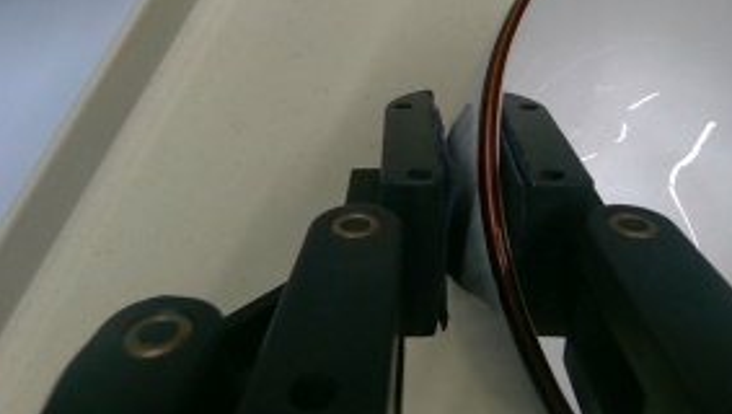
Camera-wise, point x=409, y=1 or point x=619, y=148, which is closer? point x=619, y=148
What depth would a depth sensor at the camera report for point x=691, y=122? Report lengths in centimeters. 12.1
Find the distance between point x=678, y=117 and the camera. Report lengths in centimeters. 12.1
